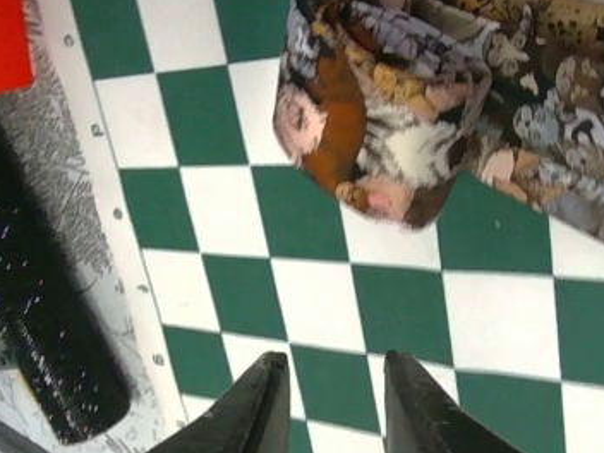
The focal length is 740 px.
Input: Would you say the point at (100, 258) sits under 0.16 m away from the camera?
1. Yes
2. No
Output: 2
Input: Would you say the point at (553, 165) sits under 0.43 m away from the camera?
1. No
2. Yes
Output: 2
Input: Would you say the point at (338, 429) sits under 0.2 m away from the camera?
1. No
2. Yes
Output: 1
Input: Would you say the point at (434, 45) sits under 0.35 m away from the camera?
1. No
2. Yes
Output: 2
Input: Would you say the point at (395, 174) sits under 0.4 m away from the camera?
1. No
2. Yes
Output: 2
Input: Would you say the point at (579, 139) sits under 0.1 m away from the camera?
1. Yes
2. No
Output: 2
